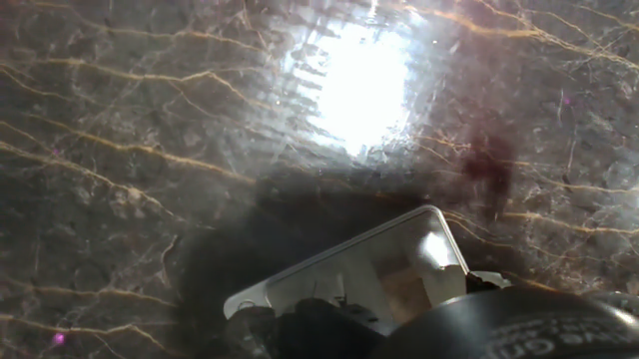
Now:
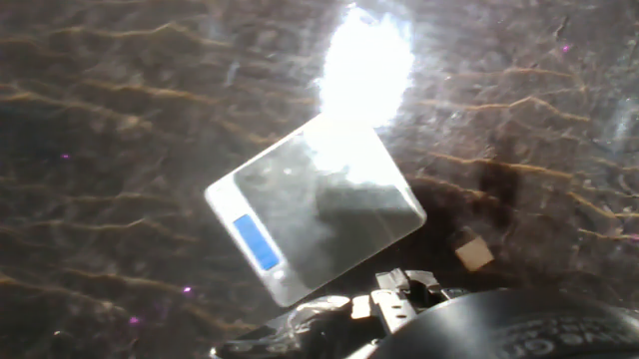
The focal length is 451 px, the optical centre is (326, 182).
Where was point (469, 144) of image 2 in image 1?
[574, 274]
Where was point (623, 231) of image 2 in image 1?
out of view
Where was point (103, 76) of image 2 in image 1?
[103, 129]
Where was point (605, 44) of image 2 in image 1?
out of view
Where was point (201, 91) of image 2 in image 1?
[235, 165]
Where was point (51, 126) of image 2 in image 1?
[20, 187]
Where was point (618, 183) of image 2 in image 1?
out of view
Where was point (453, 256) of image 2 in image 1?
out of view
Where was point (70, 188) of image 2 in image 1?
[35, 273]
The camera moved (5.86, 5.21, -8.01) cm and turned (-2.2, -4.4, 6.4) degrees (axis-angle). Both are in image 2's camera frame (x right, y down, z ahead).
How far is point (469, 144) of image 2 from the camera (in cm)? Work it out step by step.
In image 1: (574, 274)
Lens distortion: small
Without the rotation = (574, 274) rotated by (2.2, 4.4, -6.4) degrees = (628, 229)
Parallax in x = 628 - 469 = 159 px
Pixels from centre = 628 - 326 = 302 px
Depth = (focal length * move right - pixels from centre * move ahead) / parallax = (451 * 5.86 - 302 * (-8.01)) / 159 = (2642.86 - (-2419.02)) / 159 = 5061.88 / 159 = 31.8 cm
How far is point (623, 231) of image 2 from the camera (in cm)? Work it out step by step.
In image 1: out of view, so can't triangulate
Estimated depth: about 32.4 cm
